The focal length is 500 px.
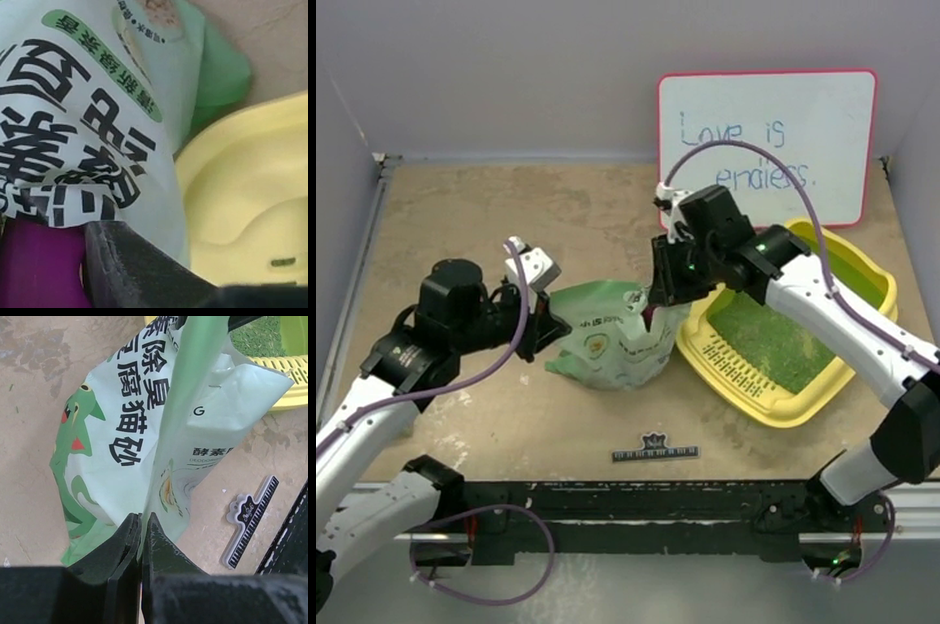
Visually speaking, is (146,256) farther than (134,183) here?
No

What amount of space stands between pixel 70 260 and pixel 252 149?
0.14m

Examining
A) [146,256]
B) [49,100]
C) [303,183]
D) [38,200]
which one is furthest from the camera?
[303,183]

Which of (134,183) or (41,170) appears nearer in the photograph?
(41,170)

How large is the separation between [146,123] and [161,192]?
1.00 inches

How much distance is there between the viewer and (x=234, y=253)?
241 mm

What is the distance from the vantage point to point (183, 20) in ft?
0.84

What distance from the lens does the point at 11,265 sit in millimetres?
108

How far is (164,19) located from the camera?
23.9cm

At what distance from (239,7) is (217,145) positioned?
0.10 metres

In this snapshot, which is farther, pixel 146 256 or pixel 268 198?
pixel 268 198

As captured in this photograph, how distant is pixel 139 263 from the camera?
0.09m

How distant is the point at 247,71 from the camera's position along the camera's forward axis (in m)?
0.30

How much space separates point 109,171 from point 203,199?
0.09 metres

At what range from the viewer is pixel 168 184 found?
7.14 inches

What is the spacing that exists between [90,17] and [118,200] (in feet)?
0.24

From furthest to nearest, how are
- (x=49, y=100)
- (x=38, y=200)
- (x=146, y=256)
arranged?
(x=49, y=100), (x=38, y=200), (x=146, y=256)

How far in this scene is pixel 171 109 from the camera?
8.84 inches

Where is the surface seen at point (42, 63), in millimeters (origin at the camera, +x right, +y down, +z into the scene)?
(-36, -29, 158)

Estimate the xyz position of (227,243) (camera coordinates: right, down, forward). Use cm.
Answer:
(3.0, 3.9, 23.0)

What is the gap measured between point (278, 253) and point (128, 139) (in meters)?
0.11

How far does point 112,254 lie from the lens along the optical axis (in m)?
0.09

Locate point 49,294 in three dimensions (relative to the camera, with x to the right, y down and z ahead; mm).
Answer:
(-22, 30, 103)
